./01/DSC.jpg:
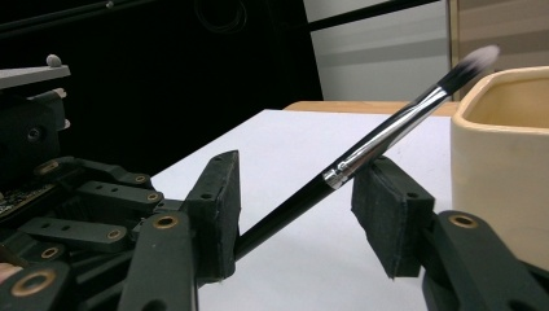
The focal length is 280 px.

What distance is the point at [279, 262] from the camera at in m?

0.237

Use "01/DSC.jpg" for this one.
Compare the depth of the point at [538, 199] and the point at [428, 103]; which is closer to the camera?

point at [428, 103]

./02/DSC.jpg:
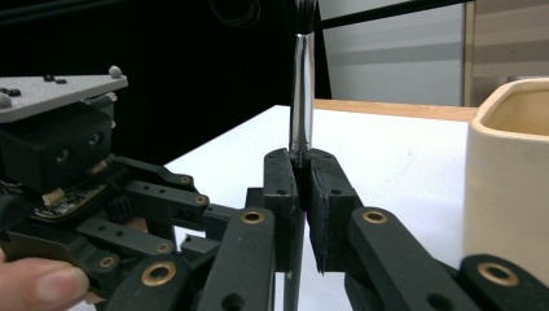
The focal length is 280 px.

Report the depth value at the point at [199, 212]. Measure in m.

0.149

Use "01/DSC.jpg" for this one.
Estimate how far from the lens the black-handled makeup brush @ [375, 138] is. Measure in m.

0.076

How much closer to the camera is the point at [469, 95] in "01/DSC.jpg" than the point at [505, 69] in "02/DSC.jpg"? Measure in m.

0.997

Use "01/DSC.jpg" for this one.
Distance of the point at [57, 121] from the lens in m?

0.151

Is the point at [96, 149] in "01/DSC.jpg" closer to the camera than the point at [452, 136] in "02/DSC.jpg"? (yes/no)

No

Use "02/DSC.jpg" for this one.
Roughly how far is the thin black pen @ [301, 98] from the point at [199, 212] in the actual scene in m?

0.089

